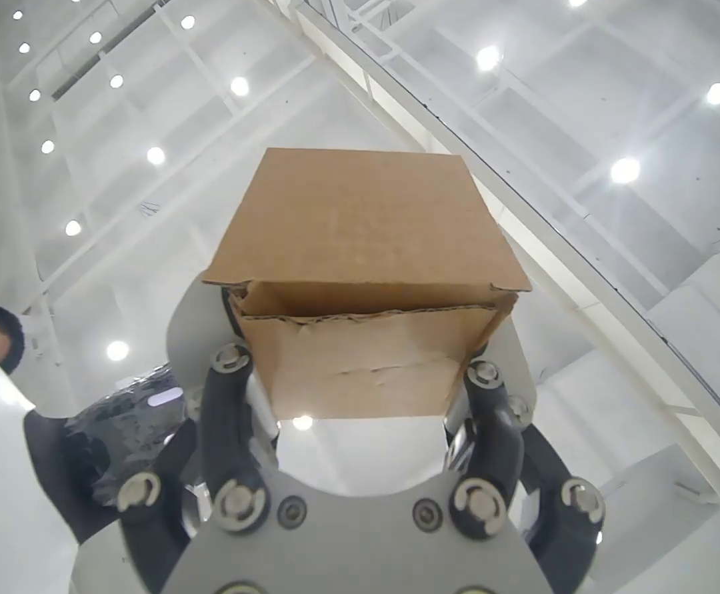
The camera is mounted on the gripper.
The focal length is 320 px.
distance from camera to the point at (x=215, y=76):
28 feet
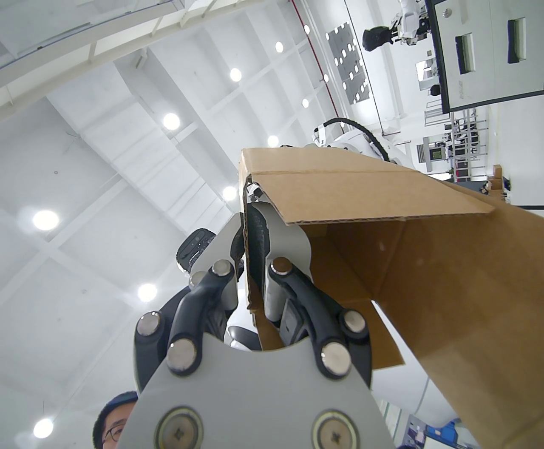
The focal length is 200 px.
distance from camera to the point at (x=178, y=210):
11 feet
